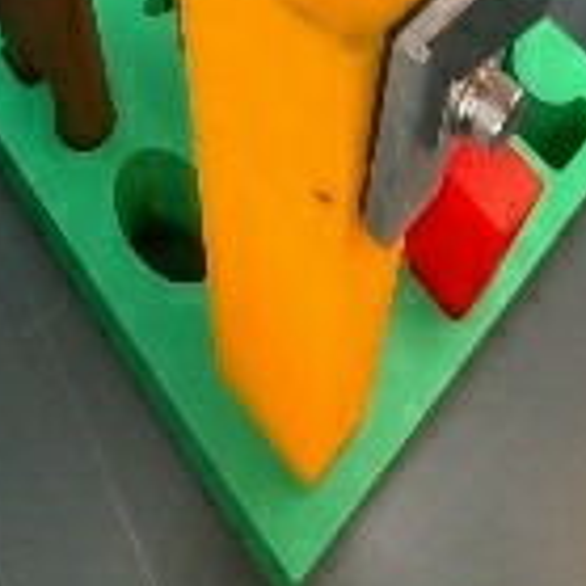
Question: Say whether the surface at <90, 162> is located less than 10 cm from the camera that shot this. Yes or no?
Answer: No

